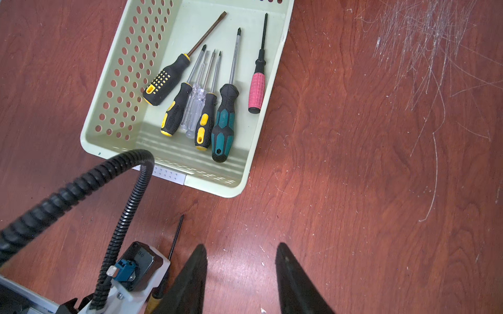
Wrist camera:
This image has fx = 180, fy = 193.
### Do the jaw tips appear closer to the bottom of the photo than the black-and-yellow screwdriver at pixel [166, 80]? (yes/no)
Yes

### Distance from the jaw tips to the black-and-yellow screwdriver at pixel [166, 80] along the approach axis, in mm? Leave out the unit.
236

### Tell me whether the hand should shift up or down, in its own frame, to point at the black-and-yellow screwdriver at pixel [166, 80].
up

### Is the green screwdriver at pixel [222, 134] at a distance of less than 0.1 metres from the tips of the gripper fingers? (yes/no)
No

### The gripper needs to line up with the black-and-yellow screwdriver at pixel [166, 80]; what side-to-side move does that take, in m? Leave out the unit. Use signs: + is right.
-0.127

